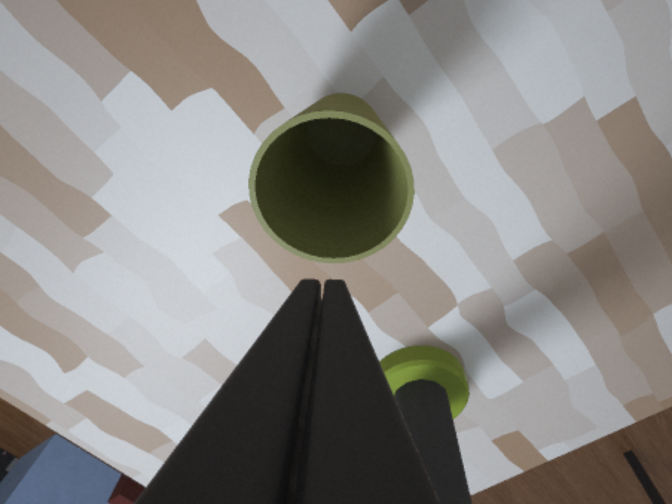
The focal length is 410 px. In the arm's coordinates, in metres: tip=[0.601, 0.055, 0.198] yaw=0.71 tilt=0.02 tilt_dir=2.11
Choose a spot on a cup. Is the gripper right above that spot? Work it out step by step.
Cup: at (332, 182)
Going straight down, the gripper lands at: (346, 126)
Error right in the picture ≈ -0.008 m
Error up in the picture ≈ -0.030 m
Picture right, in the arm's axes = (cos(yaw), sin(yaw)) = (cos(0.71), sin(0.71)) = (0.758, 0.652)
Picture up, in the arm's axes = (-sin(yaw), cos(yaw)) = (-0.652, 0.758)
Move = error right · picture right + error up · picture up = -0.008 · (0.758, 0.652) + (-0.030) · (-0.652, 0.758) = (0.013, -0.028) m
New position = tip + move = (0.601, 0.055) + (0.013, -0.028) = (0.614, 0.027) m
Length of the move = √(0.013² + (-0.028)²) = 0.031 m
Lined up (within 0.02 m)? 0.031 ≥ 0.02, so no
